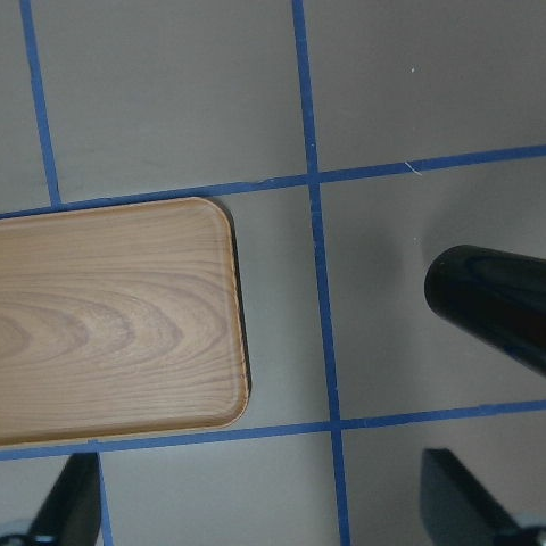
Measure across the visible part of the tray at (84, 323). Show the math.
True size ≈ 22.4 cm
Edge pixels: (67, 213), (92, 436)
Apparent size = √((92 - 67)² + (436 - 213)²) = 224 px
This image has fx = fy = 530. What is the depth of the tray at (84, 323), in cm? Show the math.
Depth = focal length · true size / apparent size = 530 · 22.4 / 224 = 53.0 cm
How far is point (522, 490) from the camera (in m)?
0.521
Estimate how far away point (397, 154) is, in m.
0.483
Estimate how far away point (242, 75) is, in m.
0.480
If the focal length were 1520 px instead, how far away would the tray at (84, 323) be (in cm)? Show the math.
Depth = focal length · true size / apparent size = 1520 · 22.4 / 224 = 152.0 cm
